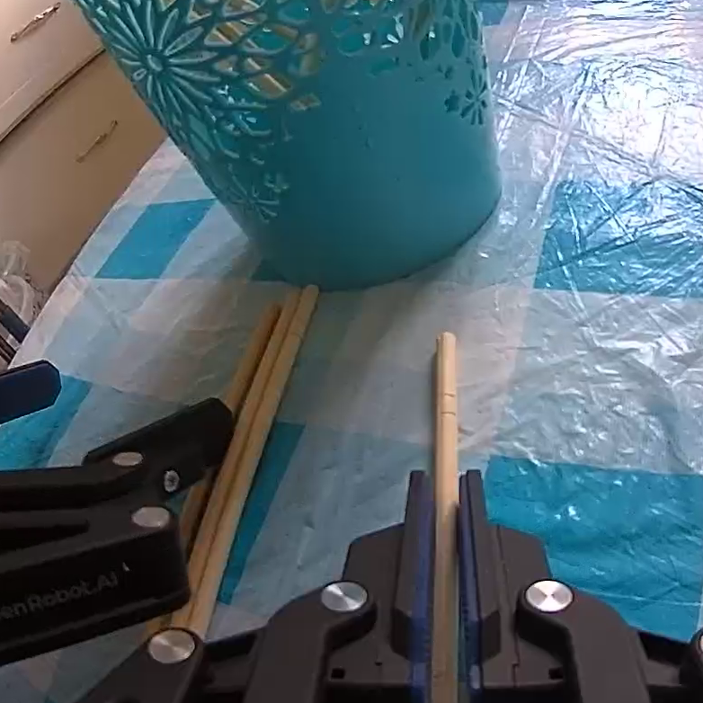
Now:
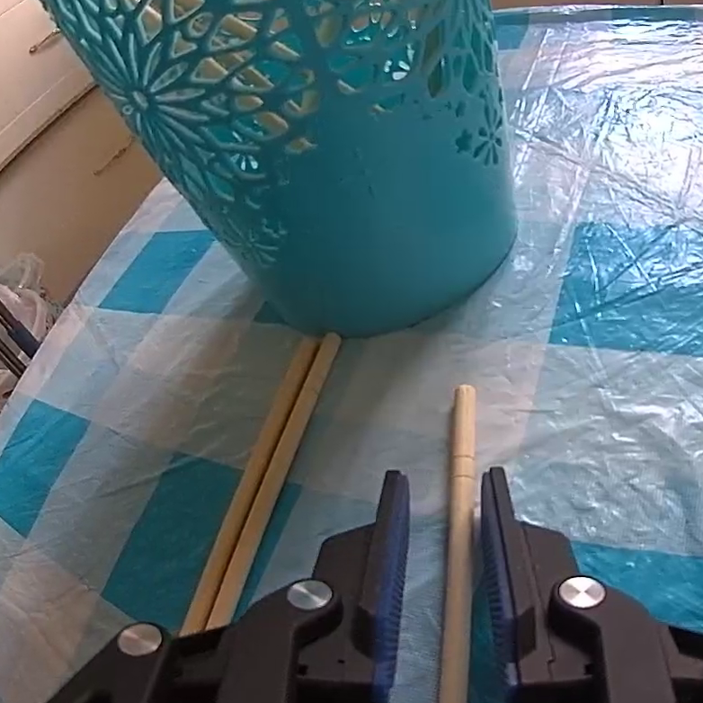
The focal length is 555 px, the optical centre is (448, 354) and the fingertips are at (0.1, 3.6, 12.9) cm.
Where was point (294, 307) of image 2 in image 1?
[292, 263]
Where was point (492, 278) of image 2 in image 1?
[479, 231]
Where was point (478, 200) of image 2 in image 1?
[466, 158]
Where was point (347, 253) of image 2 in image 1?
[344, 206]
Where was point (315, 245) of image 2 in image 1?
[314, 201]
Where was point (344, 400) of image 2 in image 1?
[344, 344]
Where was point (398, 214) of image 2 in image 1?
[392, 168]
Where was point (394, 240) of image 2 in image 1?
[388, 193]
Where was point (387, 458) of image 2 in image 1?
[388, 393]
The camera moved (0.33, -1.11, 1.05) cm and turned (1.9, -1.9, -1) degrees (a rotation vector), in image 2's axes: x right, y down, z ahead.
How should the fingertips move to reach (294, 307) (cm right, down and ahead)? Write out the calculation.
Match in image 1: (292, 263)
Lens distortion: too large to triangulate
Depth by eye ≈ 17.4 cm
Right of the camera ≈ -5.0 cm
Down from the camera ≈ -1.5 cm
Offset = (right, down, depth) - fingertips = (-5.0, -1.5, 17.4) - (0.1, 3.6, 12.9) = (-5.1, -5.1, 4.5) cm
If I closed now, would that point be between the fingertips? no
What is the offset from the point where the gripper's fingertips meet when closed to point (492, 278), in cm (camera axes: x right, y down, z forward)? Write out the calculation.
Match in image 1: (479, 231)
Lens distortion: small
Without the rotation = (479, 231) rotated by (-1.9, 1.9, 1) degrees = (499, 251)
Disparity in y = 251 - 278 = -27 px
Pixels from centre = 251 - 354 = -103 px
Depth = (focal length * move down - pixels from centre * move ahead) / disparity = (555 * (-1.11) - (-103) * 1.05) / (-27) = (-616.05 - (-108.15)) / (-27) = -507.9 / (-27) = 18.8 cm
Right of the camera = (x - centre x) * depth / focal length = (492 - 448) * 18.8 / 555 = 1.5 cm
Down from the camera = (y - centre y) * depth / focal length = (278 - 354) * 18.8 / 555 = -2.6 cm
Offset = (right, down, depth) - fingertips = (1.5, -2.6, 18.8) - (0.1, 3.6, 12.9) = (1.4, -6.2, 5.9) cm
If I closed now, would that point be between the fingertips? no
